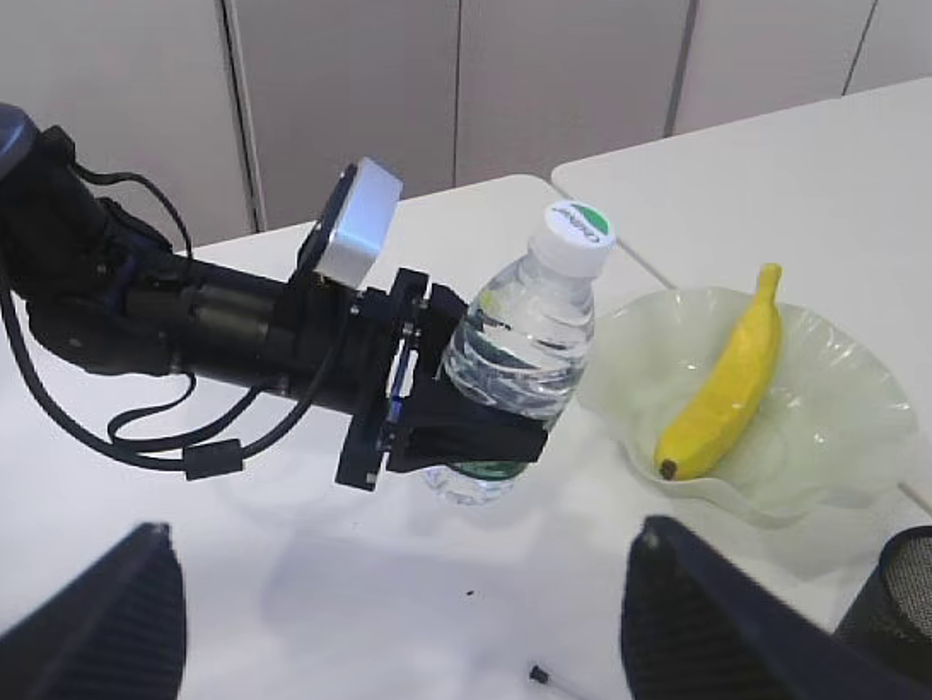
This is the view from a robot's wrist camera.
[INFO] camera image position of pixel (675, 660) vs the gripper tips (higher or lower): lower
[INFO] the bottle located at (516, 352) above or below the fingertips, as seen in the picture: above
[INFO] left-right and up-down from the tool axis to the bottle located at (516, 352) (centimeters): right 5.4, down 7.1
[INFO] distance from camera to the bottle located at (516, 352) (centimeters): 36.2
